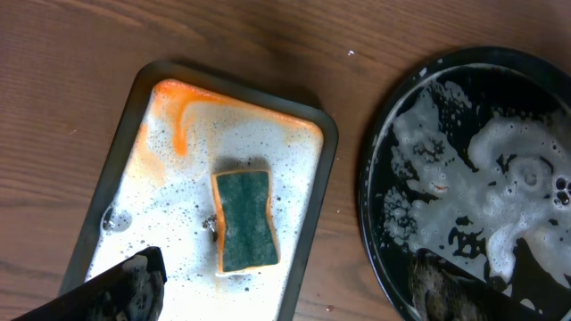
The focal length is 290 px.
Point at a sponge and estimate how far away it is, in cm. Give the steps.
Location: (241, 186)
Edges: (240, 170), (248, 269)
Size in the image = √((248 - 240)² + (269 - 170)²) = 99 px
True size ≈ 8.8 cm
Depth = focal length · true size / size in the image = 290 · 8.8 / 99 = 25.8 cm
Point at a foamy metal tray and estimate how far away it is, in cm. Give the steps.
Location: (272, 141)
Edges: (100, 174), (314, 229)
Size in the image = √((314 - 100)² + (229 - 174)²) = 221 px
True size ≈ 20.7 cm
Depth = focal length · true size / size in the image = 290 · 20.7 / 221 = 27.2 cm
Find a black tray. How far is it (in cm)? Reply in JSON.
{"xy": [161, 70], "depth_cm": 26.8}
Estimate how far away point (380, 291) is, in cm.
31.0
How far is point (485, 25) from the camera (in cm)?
36.3
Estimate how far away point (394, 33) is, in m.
0.340
